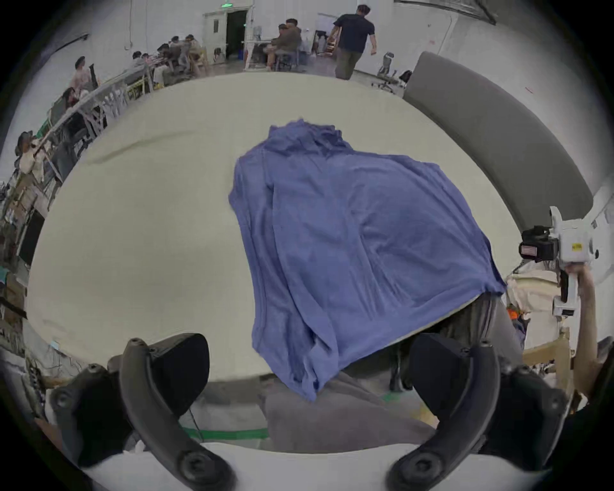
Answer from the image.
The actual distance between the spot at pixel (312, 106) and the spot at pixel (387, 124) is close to 11.3 inches.
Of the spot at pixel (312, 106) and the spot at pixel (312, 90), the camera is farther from the spot at pixel (312, 90).
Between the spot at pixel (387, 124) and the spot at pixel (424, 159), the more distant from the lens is the spot at pixel (387, 124).
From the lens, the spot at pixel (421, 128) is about 25.4 inches away.
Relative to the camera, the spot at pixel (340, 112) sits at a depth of 20.4 inches.
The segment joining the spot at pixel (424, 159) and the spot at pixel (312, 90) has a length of 22.7 inches.
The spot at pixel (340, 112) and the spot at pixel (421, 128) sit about 18.3 inches from each other.
